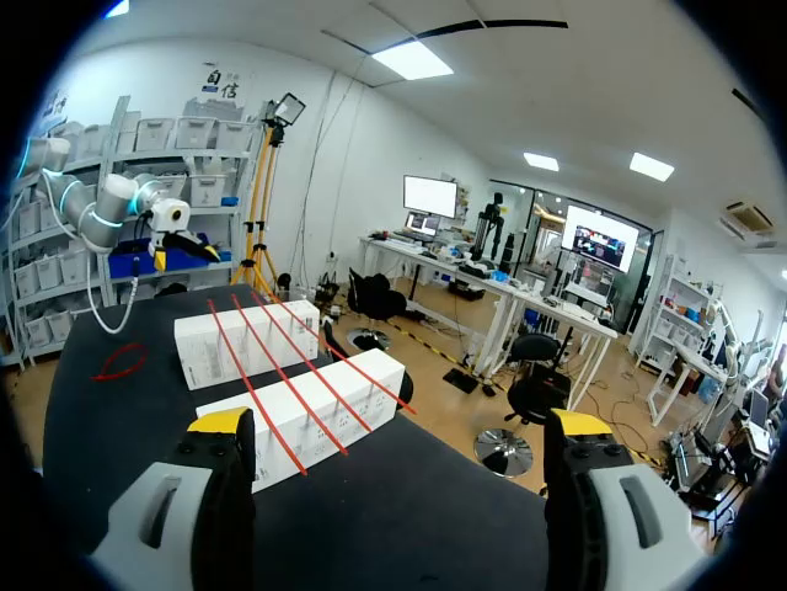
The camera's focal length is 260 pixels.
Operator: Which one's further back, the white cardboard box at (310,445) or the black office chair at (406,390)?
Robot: the black office chair
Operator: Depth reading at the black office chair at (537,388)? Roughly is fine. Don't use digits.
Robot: one thousand one hundred fifty-eight millimetres
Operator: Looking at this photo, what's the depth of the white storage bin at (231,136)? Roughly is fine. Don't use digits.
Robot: one thousand two hundred seventy millimetres
